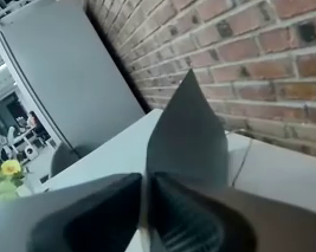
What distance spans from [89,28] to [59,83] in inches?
14.91

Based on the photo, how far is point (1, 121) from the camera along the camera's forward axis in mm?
4020

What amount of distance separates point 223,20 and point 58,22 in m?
0.958

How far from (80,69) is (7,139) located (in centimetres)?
328.7

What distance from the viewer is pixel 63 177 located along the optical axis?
58.8 cm

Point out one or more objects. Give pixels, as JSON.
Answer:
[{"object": "cover", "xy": [187, 127]}]

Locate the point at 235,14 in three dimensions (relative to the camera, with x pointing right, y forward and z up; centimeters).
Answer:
(17.4, 32.0, 23.1)

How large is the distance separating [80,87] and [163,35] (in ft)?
2.089

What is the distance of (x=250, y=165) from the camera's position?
25.2cm

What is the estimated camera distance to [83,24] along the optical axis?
2.976 feet

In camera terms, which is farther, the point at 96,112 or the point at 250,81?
the point at 96,112

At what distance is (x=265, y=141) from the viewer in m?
0.518

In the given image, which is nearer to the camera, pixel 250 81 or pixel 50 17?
pixel 250 81

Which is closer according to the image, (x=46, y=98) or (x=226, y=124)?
(x=226, y=124)

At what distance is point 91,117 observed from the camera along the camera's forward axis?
1.038 meters

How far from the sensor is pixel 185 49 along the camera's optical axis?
0.538 metres

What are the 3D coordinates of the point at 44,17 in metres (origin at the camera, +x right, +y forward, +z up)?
(-0.671, 0.797, 0.606)

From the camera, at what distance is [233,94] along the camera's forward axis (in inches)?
19.82
